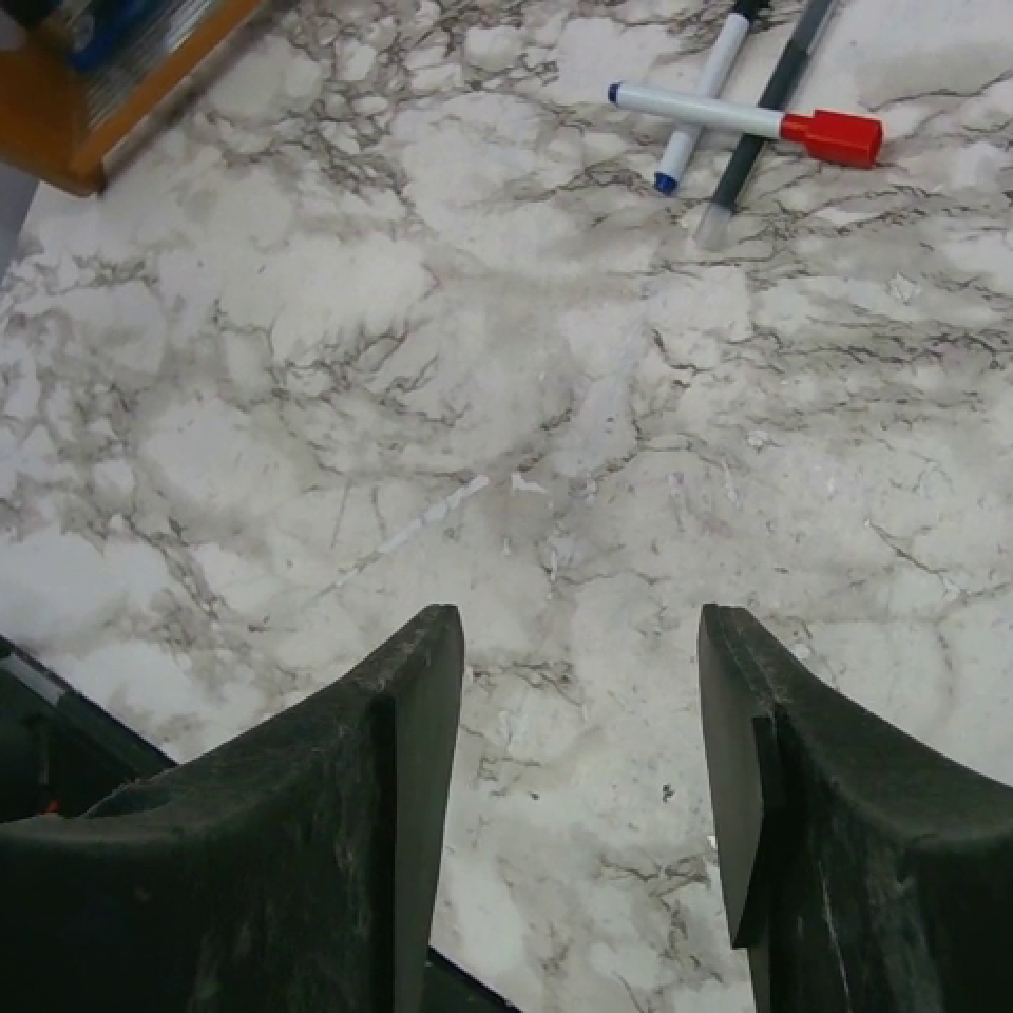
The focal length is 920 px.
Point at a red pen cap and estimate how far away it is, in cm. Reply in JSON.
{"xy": [838, 136], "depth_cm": 30.8}
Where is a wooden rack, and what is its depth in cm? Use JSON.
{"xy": [43, 115], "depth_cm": 55.7}
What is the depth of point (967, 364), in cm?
28.5
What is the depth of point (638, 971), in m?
0.297
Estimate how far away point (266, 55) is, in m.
0.512
